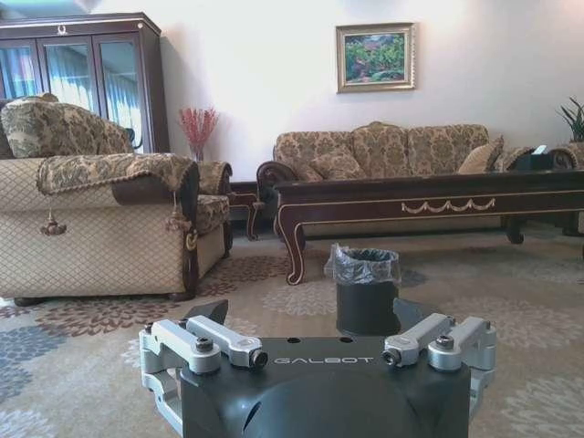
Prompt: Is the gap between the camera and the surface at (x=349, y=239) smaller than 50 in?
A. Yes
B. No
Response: B. No

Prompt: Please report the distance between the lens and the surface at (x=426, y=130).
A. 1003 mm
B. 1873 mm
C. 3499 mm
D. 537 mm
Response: C. 3499 mm

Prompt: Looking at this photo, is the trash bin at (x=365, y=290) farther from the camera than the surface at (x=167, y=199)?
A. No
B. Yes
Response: A. No

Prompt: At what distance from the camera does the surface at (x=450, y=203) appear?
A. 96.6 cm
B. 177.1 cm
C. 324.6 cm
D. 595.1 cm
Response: B. 177.1 cm

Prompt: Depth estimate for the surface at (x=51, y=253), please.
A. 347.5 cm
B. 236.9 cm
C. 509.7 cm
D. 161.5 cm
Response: D. 161.5 cm

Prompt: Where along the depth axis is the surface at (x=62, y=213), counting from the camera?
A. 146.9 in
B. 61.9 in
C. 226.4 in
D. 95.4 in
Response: B. 61.9 in

